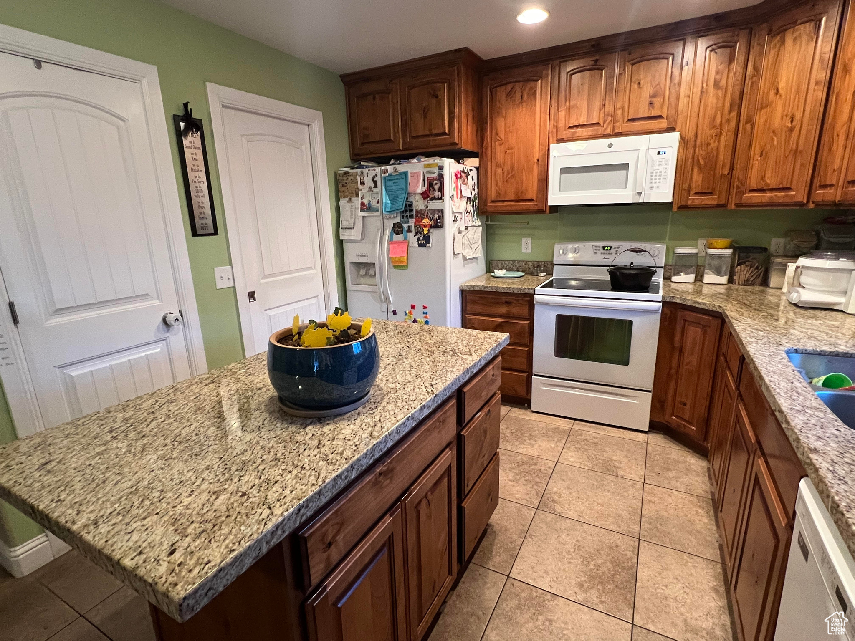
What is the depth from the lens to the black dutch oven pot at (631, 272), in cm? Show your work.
Opposite edges: (608, 268), (656, 268)
Actual size across the view ≈ 29.6 cm
Size in pixels = 656 - 608 = 48 px
Focal length ≈ 430 px
Depth = focal length × actual size / size in pixels = 430 × 29.6 / 48 = 265.2 cm
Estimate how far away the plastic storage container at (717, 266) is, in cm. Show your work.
Opposite edges: (717, 248), (717, 284)
Actual size across the view ≈ 22.1 cm
Size in pixels = 284 - 248 = 36 px
Depth = focal length × actual size / size in pixels = 430 × 22.1 / 36 = 264.0 cm
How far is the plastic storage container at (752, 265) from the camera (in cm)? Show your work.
Opposite edges: (750, 246), (750, 285)
Actual size across the view ≈ 24.3 cm
Size in pixels = 285 - 246 = 39 px
Depth = focal length × actual size / size in pixels = 430 × 24.3 / 39 = 267.9 cm
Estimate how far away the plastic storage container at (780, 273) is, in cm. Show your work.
Opposite edges: (780, 256), (780, 288)
Actual size across the view ≈ 18.9 cm
Size in pixels = 288 - 256 = 32 px
Depth = focal length × actual size / size in pixels = 430 × 18.9 / 32 = 254.0 cm
